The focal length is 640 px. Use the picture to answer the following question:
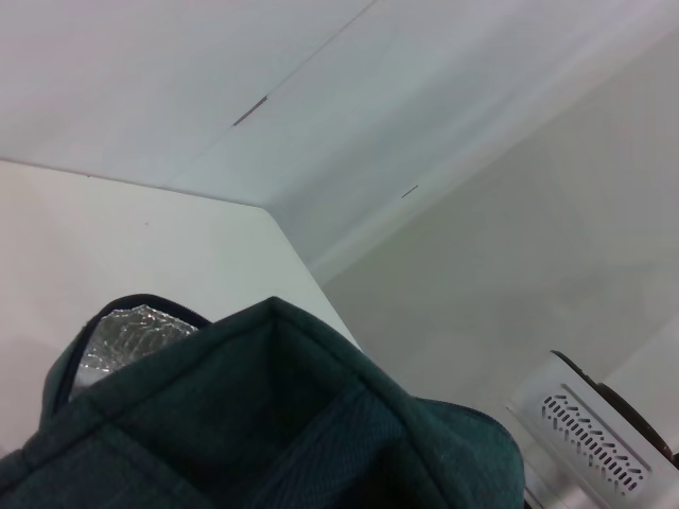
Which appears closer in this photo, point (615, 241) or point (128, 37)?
point (128, 37)

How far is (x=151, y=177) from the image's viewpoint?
632mm

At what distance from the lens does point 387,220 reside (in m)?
1.36

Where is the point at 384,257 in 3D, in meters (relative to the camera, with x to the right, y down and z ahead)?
(0.122, 0.000, 1.518)

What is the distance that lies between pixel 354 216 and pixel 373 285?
36.4 cm

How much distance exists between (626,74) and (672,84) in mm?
92

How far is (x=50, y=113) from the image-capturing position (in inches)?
18.12

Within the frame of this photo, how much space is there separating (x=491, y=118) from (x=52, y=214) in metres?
0.83

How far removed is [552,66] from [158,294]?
2.560 ft

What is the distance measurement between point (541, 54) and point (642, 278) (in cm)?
67.5

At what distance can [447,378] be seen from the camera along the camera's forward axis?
1.51m

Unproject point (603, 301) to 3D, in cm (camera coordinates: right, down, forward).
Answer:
(59.5, 9.8, 143.7)

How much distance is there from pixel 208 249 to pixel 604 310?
105.9cm

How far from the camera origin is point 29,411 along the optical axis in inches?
14.31

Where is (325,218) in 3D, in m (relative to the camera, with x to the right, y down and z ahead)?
(-0.013, -0.066, 1.113)

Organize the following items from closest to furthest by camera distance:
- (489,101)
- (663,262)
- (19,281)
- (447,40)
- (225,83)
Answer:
1. (19,281)
2. (225,83)
3. (447,40)
4. (489,101)
5. (663,262)

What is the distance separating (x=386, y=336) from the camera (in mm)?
1534

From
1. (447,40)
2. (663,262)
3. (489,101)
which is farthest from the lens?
(663,262)

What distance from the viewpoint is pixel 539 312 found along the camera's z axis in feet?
4.79

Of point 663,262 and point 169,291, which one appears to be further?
point 663,262

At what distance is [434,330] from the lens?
4.949 feet

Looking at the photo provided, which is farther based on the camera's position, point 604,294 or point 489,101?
point 604,294

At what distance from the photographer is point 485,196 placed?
1.46 m
